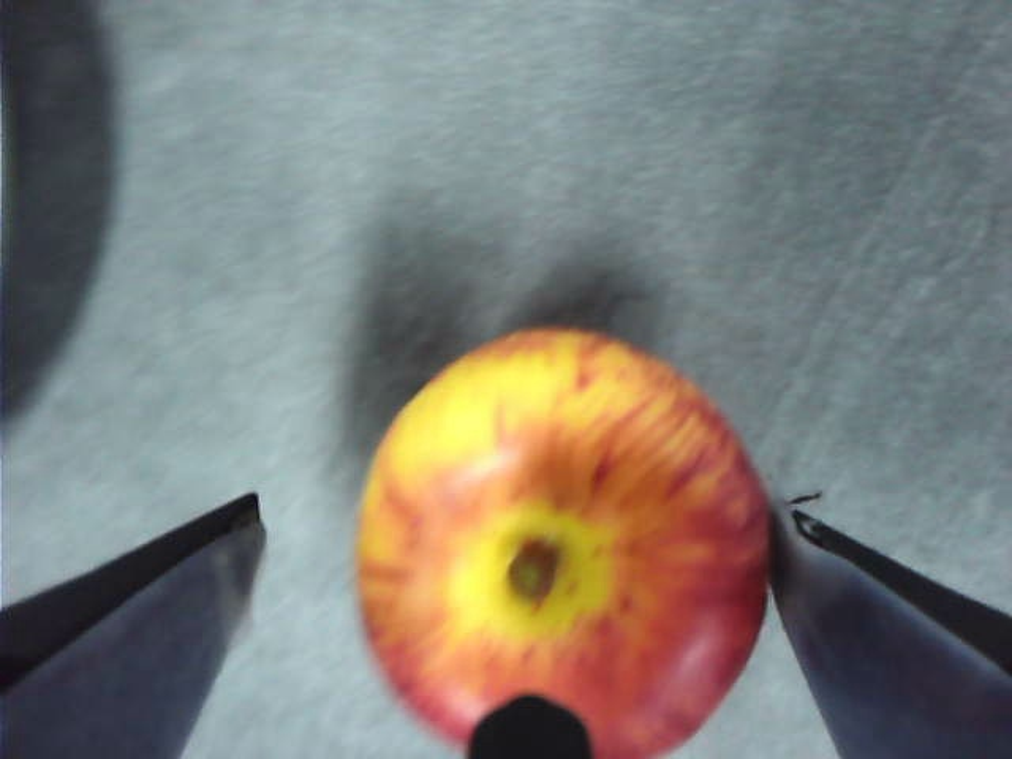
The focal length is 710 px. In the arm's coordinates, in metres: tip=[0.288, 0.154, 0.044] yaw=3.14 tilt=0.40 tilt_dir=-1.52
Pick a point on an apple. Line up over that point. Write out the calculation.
Apple: pixel (562, 546)
Where the gripper would land: (517, 514)
Error right in the picture ≈ 0.007 m
Error up in the picture ≈ -0.001 m
Picture right, in the arm's axes = (cos(yaw), sin(yaw)) = (cos(3.14), sin(3.14)) = (-1.000, 0.002)
Picture up, in the arm's axes = (-sin(yaw), cos(yaw)) = (-0.002, -1.000)
Move = error right · picture right + error up · picture up = 0.007 · (-1.000, 0.002) + (-0.001) · (-0.002, -1.000) = (-0.007, 0.001) m
Goal = tip + move = (0.288, 0.154) + (-0.007, 0.001) = (0.281, 0.155) m
Length of the move = √((-0.007)² + 0.001²) = 0.007 m
Lined up already (within 0.02 m)? 0.007 < 0.02, so yes
